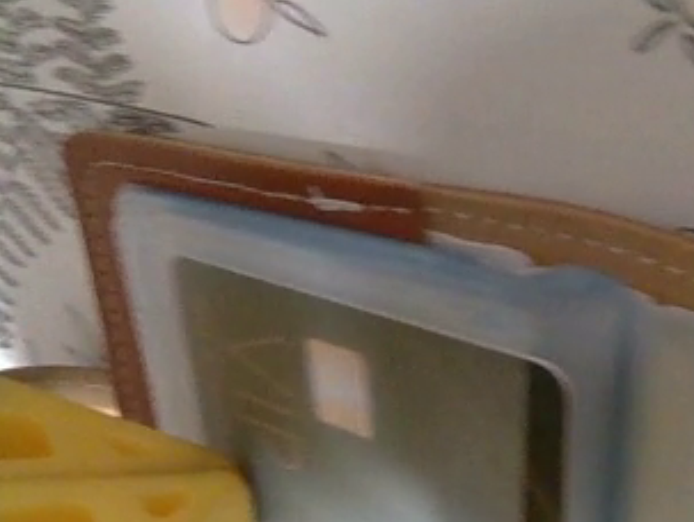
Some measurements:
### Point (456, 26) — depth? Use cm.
8.8cm

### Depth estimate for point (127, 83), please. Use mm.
120mm

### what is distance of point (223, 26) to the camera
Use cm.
10.6cm

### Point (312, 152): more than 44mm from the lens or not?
yes

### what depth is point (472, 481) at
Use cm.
8.9cm

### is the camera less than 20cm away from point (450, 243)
yes

